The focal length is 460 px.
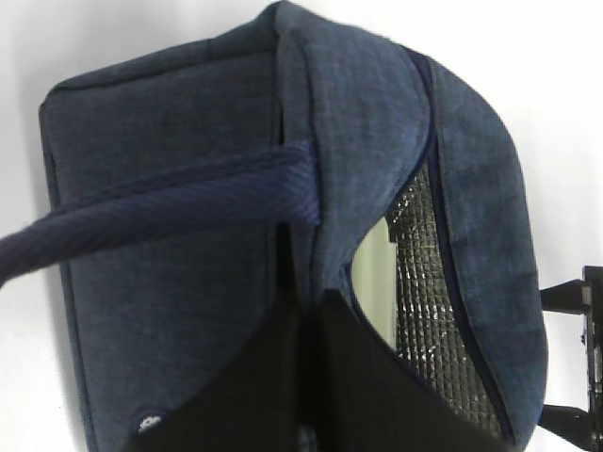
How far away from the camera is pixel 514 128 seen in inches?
18.74

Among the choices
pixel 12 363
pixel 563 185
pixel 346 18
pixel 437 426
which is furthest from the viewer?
pixel 563 185

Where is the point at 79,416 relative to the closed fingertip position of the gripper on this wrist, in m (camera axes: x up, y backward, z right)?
(-0.085, -0.145, -0.128)

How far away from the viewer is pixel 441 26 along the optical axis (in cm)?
42.9

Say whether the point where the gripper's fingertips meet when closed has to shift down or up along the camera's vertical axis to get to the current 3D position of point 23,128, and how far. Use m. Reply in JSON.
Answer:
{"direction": "up", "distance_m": 0.077}

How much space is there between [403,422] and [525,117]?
0.492 m

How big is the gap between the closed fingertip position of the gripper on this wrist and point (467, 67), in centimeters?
39.7

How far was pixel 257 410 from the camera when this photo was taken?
0.066 meters

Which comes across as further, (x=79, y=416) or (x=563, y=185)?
(x=563, y=185)

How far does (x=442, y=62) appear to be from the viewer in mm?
428

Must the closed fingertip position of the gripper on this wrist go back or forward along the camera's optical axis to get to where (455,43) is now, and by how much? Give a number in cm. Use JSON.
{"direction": "forward", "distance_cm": 31.7}

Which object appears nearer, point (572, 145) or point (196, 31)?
point (196, 31)

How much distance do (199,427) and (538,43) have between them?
55.8 centimetres

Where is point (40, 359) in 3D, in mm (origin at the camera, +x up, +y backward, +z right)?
(-82, -257, -143)

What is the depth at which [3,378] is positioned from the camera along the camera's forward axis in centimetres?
24.8

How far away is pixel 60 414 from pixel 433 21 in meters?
0.417

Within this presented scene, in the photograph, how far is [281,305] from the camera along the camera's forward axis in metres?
0.106

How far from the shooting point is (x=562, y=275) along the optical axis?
0.507m

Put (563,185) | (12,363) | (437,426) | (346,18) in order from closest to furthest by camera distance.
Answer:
(437,426) → (12,363) → (346,18) → (563,185)

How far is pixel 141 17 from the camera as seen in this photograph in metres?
0.292

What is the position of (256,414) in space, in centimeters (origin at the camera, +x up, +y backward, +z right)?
(-2.8, -6.5, -0.6)

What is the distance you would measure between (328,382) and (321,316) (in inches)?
0.92

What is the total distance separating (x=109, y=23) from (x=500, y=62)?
0.369m

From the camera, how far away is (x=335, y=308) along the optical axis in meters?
0.104

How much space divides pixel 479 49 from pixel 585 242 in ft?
0.842

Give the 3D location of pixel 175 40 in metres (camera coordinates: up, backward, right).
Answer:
(0.110, -0.302, -0.081)
